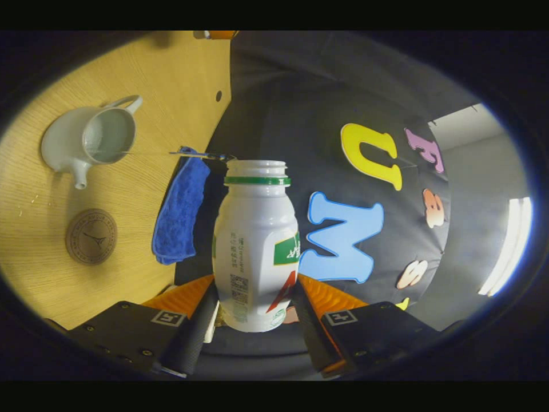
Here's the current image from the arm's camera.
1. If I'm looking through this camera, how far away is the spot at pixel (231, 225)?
10 cm
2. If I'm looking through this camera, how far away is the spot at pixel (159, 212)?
32 cm
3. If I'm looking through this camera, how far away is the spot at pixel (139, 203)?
25 cm
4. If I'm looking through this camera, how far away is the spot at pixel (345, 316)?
7 cm
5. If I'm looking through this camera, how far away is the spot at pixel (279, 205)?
10 cm
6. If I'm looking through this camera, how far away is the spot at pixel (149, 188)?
27 cm
